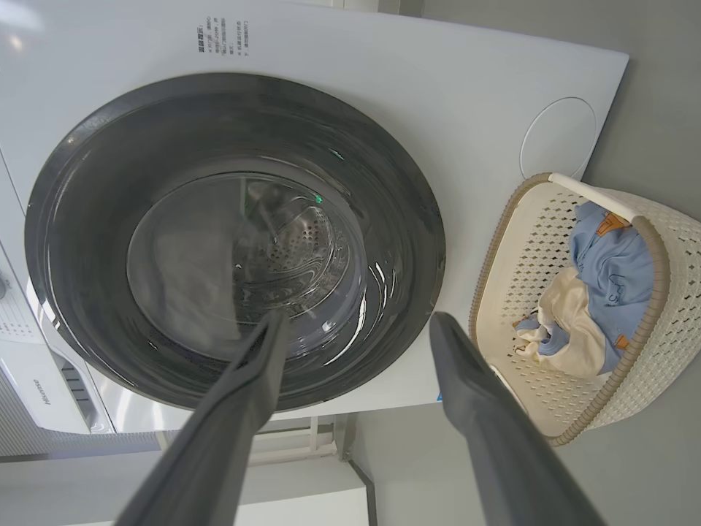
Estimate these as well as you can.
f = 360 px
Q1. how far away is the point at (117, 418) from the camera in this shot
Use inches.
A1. 21.4 inches

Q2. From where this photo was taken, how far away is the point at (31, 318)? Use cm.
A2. 43.4 centimetres

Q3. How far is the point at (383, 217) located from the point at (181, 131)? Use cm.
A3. 22.0 centimetres

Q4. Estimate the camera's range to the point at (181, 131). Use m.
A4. 0.325 metres

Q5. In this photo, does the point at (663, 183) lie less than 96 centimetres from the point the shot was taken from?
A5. yes

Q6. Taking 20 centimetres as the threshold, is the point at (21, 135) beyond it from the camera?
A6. yes

